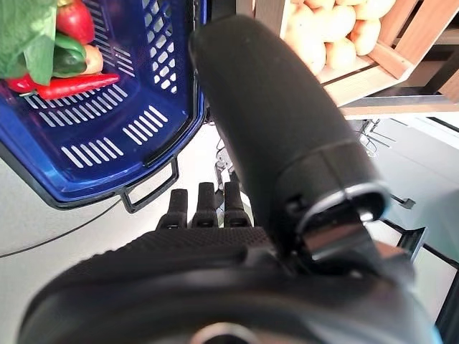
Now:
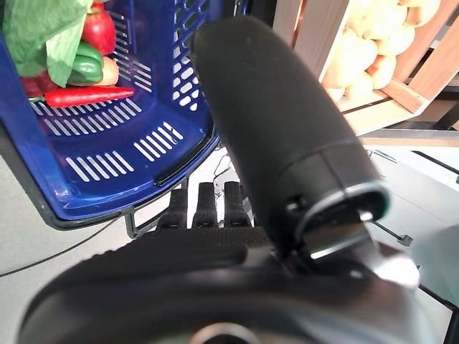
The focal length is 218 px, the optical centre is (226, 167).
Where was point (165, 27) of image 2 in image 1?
[137, 12]
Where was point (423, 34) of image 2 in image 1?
out of view
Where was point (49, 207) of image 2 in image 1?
[47, 192]
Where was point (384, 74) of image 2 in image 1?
[367, 41]
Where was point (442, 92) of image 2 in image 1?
[429, 53]
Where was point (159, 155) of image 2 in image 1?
[146, 139]
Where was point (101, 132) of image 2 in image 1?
[92, 120]
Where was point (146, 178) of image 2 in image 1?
[135, 160]
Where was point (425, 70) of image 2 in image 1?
[410, 32]
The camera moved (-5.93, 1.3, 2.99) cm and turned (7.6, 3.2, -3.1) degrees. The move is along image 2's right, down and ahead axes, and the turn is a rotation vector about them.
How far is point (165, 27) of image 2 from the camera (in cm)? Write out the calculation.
Same point in image 1: (137, 12)
Lens distortion: small
Corrected for the turn = (137, 12) rotated by (-7.6, -3.2, 3.1) degrees = (138, 45)
Shift in x = 138 − 165 = -27 px
Pixels from centre = 138 − 226 = -88 px
Depth = (focal length × move right − pixels from centre × move ahead) ÷ shift = (218 × (-5.93) − (-88) × 2.99) ÷ (-27) = (-1292.74 − (-263.12)) ÷ (-27) = -1029.62 ÷ (-27) = 38.1 cm
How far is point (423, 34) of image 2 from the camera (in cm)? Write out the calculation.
Same point in image 1: out of view, so can't triangulate
Depth by eye ≈ 42.5 cm
